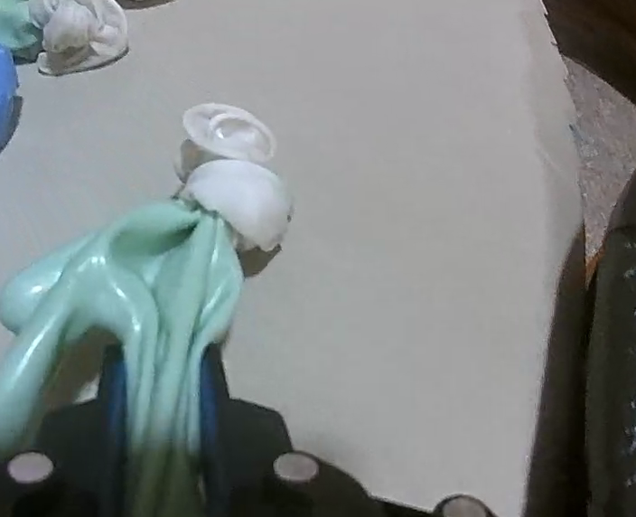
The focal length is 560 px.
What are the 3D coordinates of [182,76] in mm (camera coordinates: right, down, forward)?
(-56, -79, 225)

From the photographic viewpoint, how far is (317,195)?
18.8 cm

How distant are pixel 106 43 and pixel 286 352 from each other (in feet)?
0.551

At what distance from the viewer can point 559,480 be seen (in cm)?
13.5

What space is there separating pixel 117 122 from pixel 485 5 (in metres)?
0.209

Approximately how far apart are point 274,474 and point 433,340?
8.9cm

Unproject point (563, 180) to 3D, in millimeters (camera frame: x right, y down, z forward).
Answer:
(99, -28, 204)

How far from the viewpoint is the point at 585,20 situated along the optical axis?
102.1 cm

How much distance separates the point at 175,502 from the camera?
97 millimetres

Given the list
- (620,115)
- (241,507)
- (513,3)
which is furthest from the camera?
(620,115)

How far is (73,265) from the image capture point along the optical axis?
0.123 metres

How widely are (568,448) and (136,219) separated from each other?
0.444ft

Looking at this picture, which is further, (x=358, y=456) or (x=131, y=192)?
(x=131, y=192)

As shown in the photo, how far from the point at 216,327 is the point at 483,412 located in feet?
0.260

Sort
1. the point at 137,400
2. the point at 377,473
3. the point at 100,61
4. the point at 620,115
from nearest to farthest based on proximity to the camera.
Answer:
the point at 137,400
the point at 377,473
the point at 100,61
the point at 620,115

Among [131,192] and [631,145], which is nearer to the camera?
[131,192]

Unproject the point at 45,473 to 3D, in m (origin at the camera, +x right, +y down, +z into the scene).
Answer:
(-0.038, 0.032, 0.069)

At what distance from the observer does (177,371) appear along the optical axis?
0.110 metres

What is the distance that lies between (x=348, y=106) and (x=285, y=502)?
17.0cm

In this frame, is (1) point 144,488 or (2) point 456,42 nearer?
(1) point 144,488

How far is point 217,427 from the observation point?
9.1 centimetres

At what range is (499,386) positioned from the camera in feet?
0.496

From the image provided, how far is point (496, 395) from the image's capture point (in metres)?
0.149
